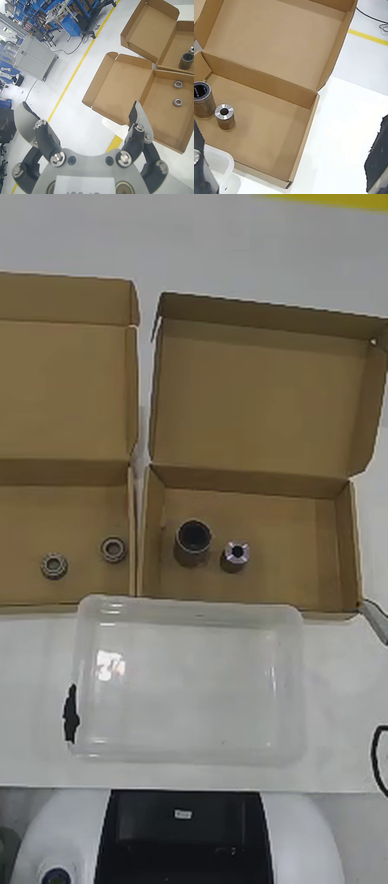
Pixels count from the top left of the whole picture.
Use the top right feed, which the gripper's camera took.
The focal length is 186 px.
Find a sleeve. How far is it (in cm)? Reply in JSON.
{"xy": [199, 98], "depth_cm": 37.6}
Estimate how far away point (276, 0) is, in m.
0.45
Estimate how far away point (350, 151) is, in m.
0.43
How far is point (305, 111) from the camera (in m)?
0.48
